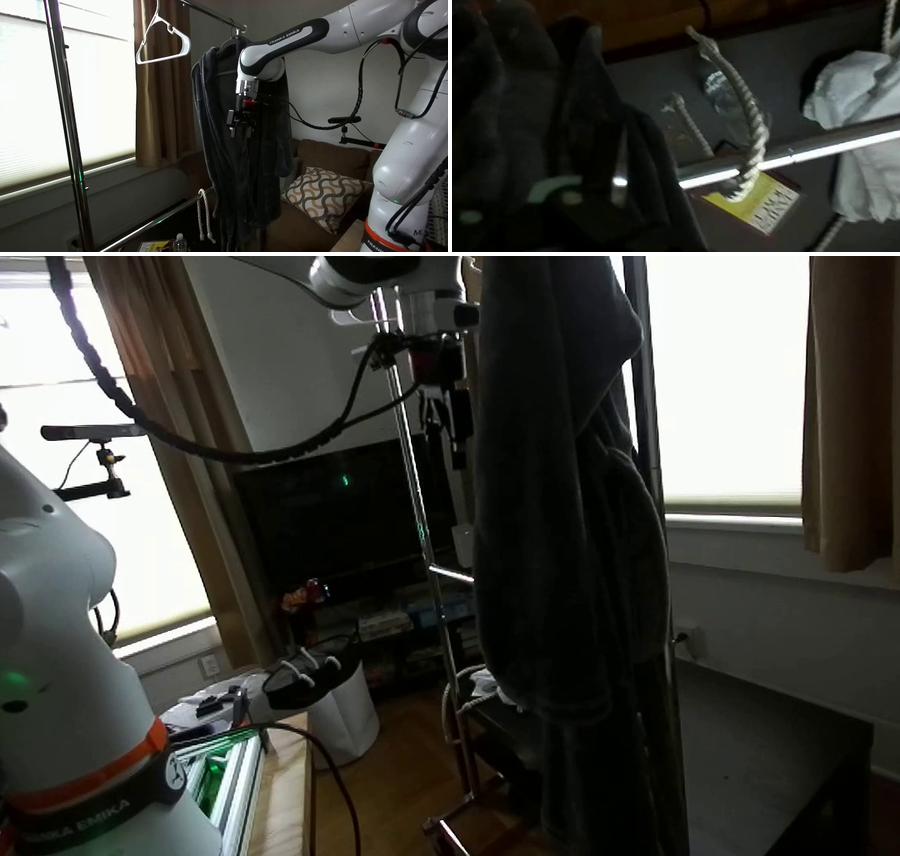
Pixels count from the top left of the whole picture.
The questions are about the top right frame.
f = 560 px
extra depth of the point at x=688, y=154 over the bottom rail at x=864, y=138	46.0 centimetres
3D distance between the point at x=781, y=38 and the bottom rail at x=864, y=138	44.8 centimetres
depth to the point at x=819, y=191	100.5 centimetres
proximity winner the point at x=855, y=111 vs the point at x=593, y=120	the point at x=593, y=120
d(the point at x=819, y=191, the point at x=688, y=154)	24.8 centimetres
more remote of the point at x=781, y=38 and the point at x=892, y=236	the point at x=892, y=236
